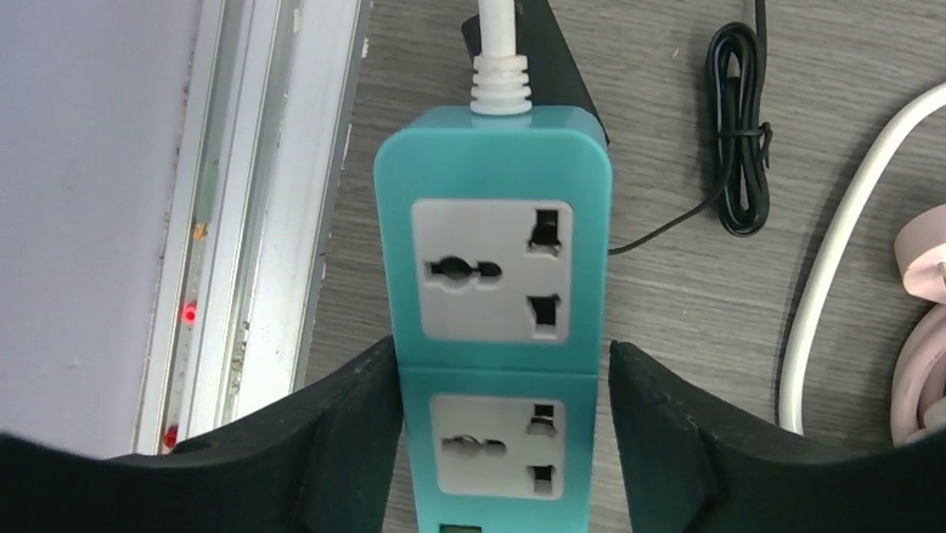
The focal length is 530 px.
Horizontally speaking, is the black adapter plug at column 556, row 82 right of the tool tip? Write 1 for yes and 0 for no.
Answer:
1
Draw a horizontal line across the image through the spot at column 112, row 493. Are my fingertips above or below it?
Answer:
Above.
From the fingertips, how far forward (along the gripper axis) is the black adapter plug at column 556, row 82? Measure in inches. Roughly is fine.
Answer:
2 in.
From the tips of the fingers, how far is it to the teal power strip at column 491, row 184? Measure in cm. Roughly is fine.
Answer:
6 cm.
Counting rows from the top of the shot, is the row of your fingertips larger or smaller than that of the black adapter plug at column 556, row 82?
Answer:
Larger.
